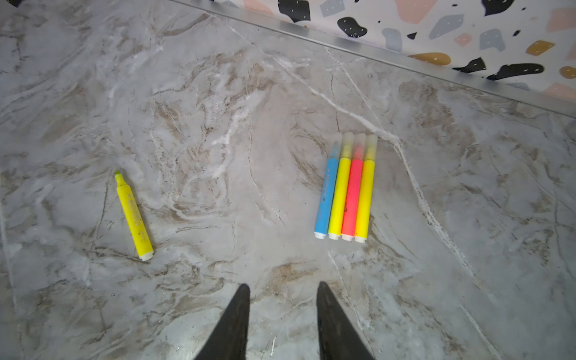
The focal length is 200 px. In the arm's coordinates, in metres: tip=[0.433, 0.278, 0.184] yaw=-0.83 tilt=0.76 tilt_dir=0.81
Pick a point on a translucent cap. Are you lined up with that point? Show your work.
Translucent cap: pixel (357, 146)
Going straight down, the gripper lands at: (290, 261)
Gap right in the image ≈ 0.092 m
Gap up in the image ≈ 0.136 m
Image right, in the arm's axes = (cos(yaw), sin(yaw)) = (cos(-0.83), sin(-0.83)) = (0.675, -0.738)
Image up, in the arm's axes = (-sin(yaw), cos(yaw)) = (0.738, 0.675)
Move = gap right × image right + gap up × image up = 0.092 × (0.675, -0.738) + 0.136 × (0.738, 0.675) = (0.162, 0.024) m
Goal = tip + move = (0.433, 0.278) + (0.162, 0.024) = (0.595, 0.302) m
Length of the move = √(0.162² + 0.024²) = 0.164 m
Lined up (within 0.02 m)? 0.164 ≥ 0.02, so no
